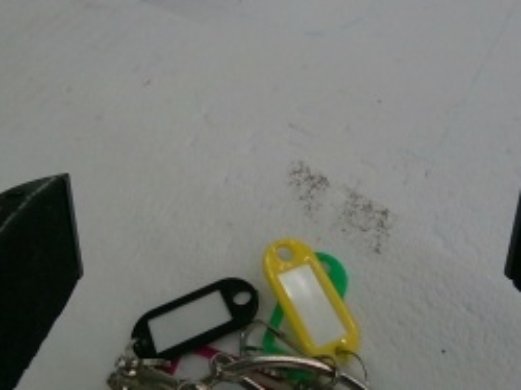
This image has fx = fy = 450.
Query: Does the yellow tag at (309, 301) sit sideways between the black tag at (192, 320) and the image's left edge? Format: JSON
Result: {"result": "no"}
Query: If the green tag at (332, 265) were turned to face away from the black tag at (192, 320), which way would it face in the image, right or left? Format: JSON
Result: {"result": "right"}
